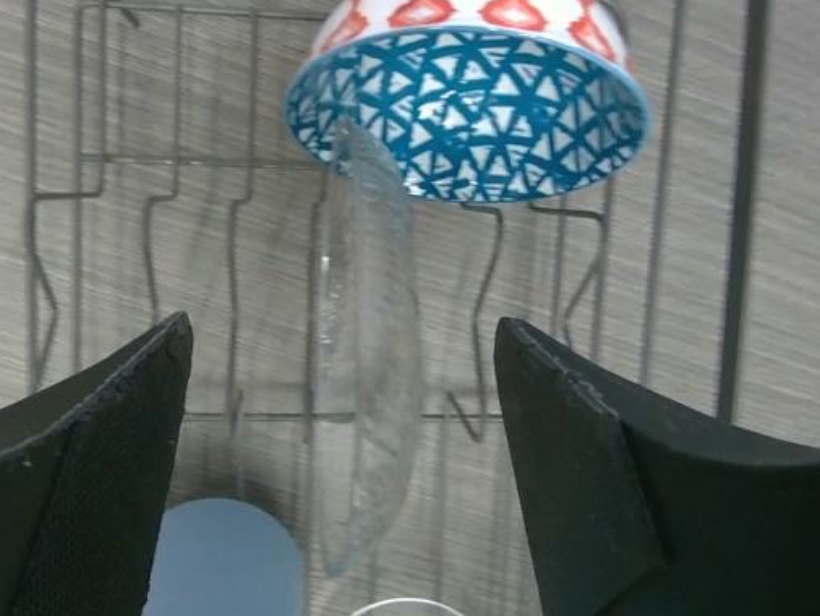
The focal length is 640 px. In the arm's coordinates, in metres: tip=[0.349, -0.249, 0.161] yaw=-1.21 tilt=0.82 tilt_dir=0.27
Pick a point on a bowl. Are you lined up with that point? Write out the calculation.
Bowl: at (467, 55)
Spot straight below the gripper: (347, 332)
Error right in the image ~ 0.054 m
Error up in the image ~ 0.090 m
Image right, in the arm's axes = (cos(yaw), sin(yaw)) = (cos(-1.21), sin(-1.21)) = (0.353, -0.936)
Image up, in the arm's axes = (-sin(yaw), cos(yaw)) = (0.936, 0.353)
Move = error right * image right + error up * image up = 0.054 * (0.353, -0.936) + 0.090 * (0.936, 0.353) = (0.103, -0.019) m
Goal = tip + move = (0.349, -0.249) + (0.103, -0.019) = (0.452, -0.268) m
Length of the move = sqrt(0.103**2 + (-0.019)**2) = 0.105 m
Lined up (within 0.02 m)? 0.105 >= 0.02, so no
